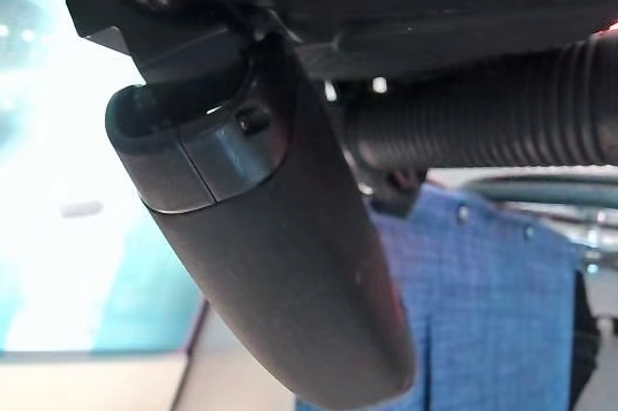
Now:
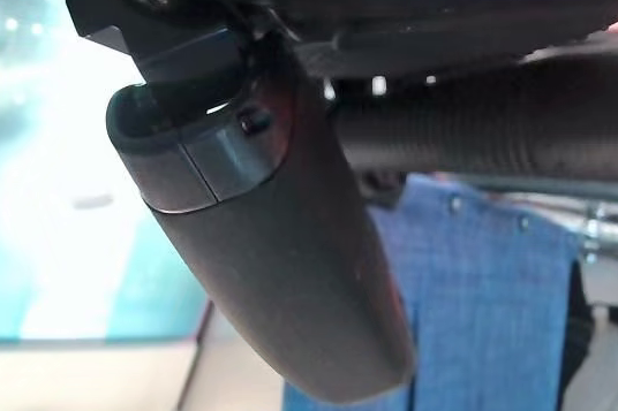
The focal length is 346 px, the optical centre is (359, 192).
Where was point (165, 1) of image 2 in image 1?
on the gripper
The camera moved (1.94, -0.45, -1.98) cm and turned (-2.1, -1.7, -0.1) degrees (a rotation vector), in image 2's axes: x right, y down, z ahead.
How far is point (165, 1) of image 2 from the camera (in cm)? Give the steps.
In image 1: it moves with the camera, so can't triangulate
Depth ~ 6.0 cm
